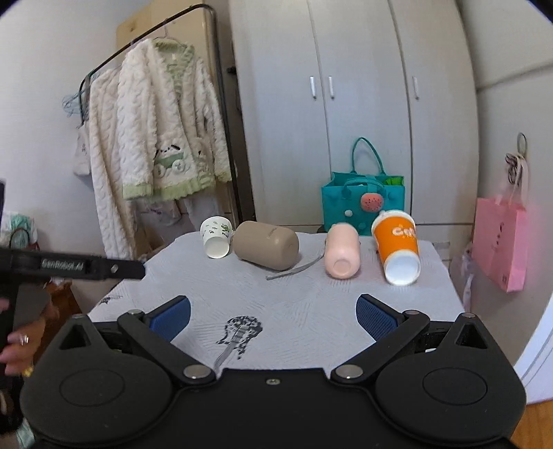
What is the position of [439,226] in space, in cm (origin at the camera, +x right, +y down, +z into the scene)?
(76.2, -6.3, 99.3)

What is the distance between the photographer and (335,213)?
0.91m

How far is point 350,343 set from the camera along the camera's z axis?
278mm

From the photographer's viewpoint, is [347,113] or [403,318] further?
[347,113]

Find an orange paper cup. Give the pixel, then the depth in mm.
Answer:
(399,247), 365 mm

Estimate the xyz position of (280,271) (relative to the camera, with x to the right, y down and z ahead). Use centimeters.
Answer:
(1.5, 5.6, 44.8)

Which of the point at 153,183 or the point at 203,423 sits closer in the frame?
the point at 203,423

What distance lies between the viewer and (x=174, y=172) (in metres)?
0.84

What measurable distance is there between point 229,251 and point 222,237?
4.6 centimetres

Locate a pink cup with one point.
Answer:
(341, 250)

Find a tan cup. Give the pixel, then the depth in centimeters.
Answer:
[266,244], 43.3 centimeters

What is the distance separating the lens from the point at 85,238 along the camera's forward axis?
4.193ft

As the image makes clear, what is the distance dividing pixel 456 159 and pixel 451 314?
912 mm

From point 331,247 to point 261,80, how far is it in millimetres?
869

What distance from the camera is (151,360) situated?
0.06 metres

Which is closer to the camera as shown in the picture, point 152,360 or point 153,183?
point 152,360

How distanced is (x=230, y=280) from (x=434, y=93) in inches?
41.83

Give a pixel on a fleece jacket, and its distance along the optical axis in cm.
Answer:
(166,138), 78.8 cm

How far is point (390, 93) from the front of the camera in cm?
83.4

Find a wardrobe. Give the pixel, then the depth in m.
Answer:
[345, 104], 0.900 m

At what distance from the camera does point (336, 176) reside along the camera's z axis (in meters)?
0.95

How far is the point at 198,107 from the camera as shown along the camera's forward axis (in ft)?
3.02
